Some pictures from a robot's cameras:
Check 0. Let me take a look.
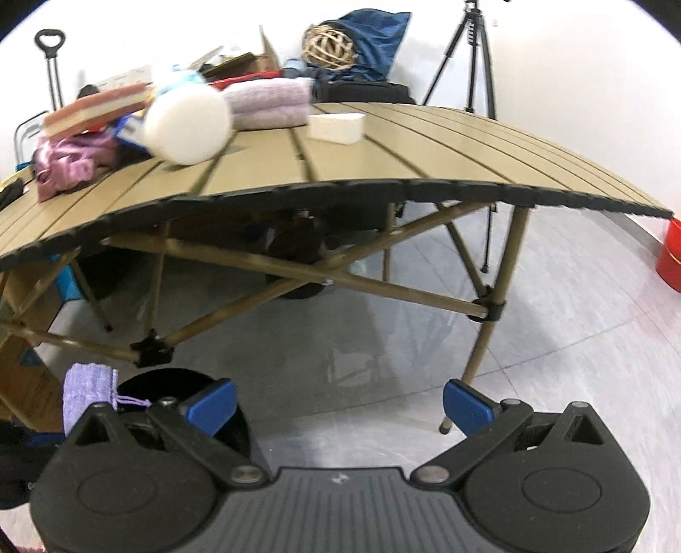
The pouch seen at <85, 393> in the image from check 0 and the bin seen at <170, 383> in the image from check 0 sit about 146 millimeters from each other.
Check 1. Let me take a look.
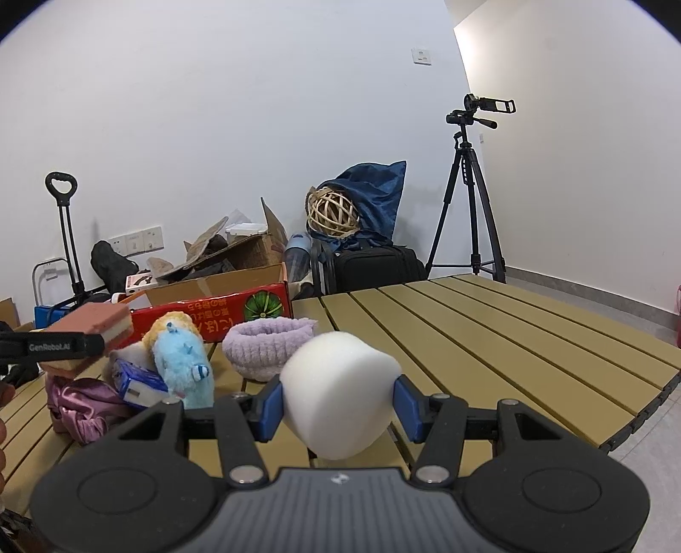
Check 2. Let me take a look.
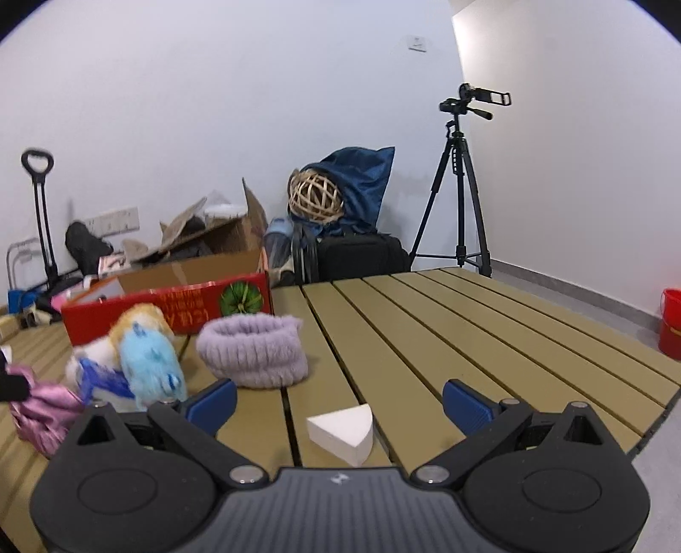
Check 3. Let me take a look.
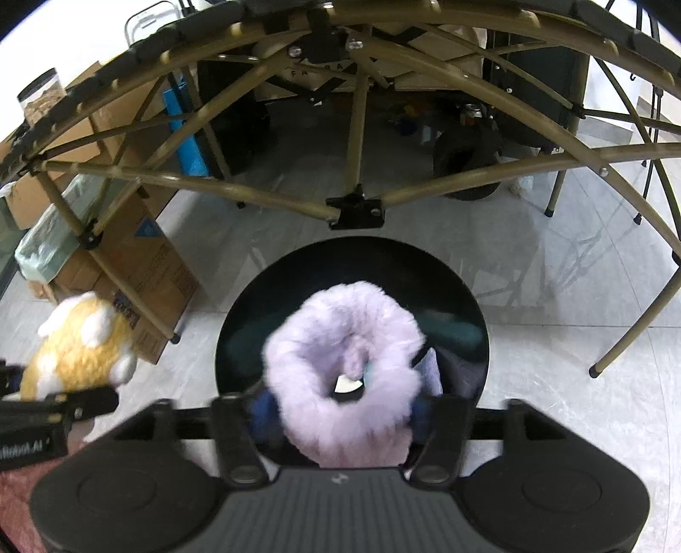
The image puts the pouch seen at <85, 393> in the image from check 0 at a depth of 191 millimeters.
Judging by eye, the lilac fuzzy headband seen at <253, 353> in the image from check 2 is 248 millimeters from the camera.
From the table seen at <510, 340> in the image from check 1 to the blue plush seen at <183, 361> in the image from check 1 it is 336 millimeters.
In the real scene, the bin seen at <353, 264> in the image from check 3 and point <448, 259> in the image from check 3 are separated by 372 millimeters, point to point.
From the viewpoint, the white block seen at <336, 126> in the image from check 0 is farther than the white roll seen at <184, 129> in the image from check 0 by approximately 39 millimeters.
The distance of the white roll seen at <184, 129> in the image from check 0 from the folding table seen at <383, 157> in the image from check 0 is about 133 millimeters.
